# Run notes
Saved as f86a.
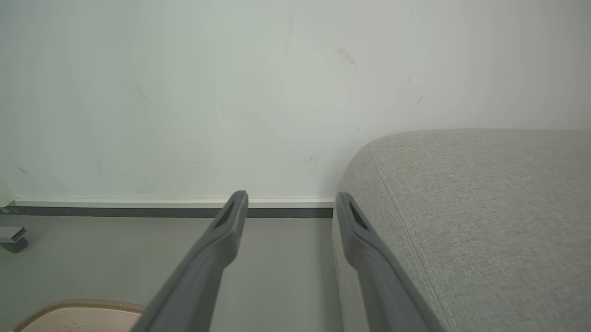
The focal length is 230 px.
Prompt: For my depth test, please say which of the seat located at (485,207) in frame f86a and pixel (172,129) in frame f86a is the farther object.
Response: Pixel (172,129) in frame f86a

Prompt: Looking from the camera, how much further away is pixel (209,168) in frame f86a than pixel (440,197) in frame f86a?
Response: About 35.9 centimeters

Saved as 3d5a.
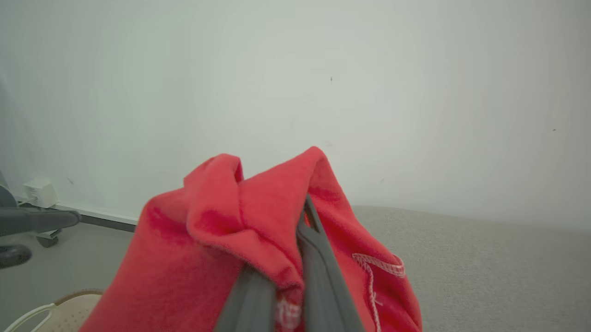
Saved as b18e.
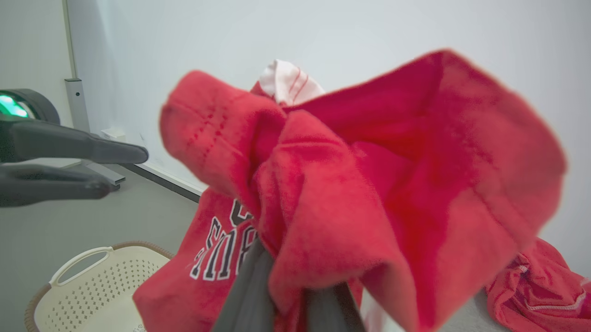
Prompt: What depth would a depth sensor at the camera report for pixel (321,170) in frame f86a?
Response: About 58.3 centimeters

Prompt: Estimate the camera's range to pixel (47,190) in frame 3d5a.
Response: About 80.0 centimeters

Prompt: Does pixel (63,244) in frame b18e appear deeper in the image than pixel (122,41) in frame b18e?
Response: Nope

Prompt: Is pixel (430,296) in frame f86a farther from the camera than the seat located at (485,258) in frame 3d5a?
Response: Nope

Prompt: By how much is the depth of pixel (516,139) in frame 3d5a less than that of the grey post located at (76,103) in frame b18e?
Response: 18.3 centimeters

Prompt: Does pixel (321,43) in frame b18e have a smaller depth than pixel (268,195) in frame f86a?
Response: Yep

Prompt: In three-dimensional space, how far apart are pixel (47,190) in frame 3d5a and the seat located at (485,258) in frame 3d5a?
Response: About 132.6 centimeters

